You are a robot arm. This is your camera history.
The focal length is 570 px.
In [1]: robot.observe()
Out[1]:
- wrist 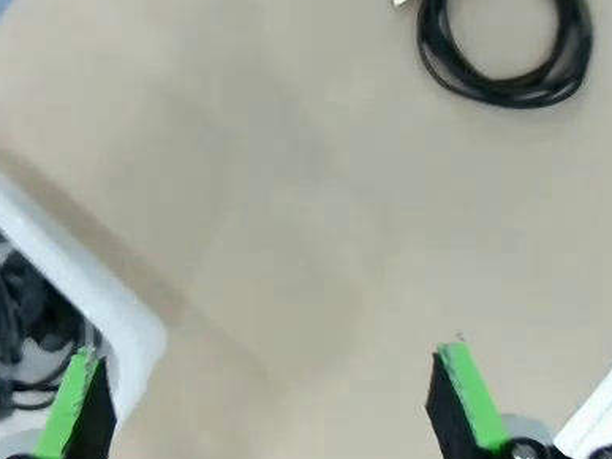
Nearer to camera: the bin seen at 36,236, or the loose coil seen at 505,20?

The bin is closer.

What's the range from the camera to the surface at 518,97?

Roughly 395 millimetres.

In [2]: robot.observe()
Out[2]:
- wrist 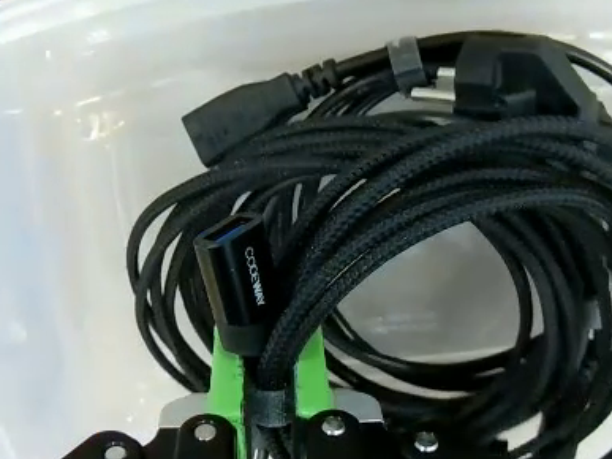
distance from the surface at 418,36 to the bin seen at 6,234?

Close to 176 millimetres.

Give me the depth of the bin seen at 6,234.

The depth is 206 millimetres.

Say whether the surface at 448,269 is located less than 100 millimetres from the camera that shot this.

no

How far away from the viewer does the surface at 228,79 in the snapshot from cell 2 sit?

223 millimetres from the camera.

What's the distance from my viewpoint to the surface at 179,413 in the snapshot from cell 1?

Approximately 436 millimetres.

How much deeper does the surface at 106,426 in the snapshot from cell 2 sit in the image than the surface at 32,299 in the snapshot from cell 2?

The surface at 106,426 in the snapshot from cell 2 sits 39 millimetres further back.

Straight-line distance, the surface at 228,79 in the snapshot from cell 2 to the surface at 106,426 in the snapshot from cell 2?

That's roughly 176 millimetres.

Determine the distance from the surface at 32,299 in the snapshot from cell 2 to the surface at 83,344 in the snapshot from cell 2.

About 41 millimetres, straight-line.

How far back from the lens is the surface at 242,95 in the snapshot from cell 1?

Roughly 427 millimetres from the viewpoint.

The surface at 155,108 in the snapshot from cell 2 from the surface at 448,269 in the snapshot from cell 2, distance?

~139 millimetres

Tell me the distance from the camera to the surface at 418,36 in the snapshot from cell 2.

About 198 millimetres.

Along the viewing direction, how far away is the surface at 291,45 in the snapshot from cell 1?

Looks like 422 millimetres.

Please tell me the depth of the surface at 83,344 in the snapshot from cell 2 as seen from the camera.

Its depth is about 252 millimetres.

